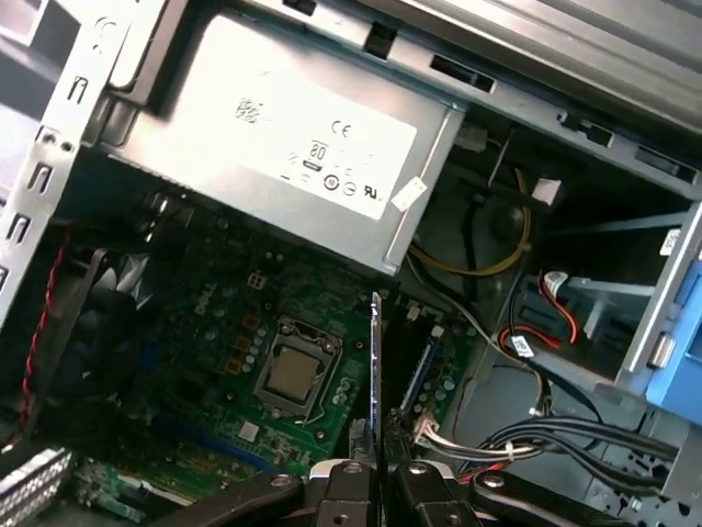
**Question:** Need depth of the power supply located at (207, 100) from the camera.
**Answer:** 18.4 cm

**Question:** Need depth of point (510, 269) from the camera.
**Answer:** 33.7 cm

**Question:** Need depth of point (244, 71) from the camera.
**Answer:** 18.3 cm

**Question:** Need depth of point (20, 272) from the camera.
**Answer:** 17.1 cm

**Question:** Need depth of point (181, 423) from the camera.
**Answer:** 32.9 cm

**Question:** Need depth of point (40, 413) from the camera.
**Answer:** 18.8 cm

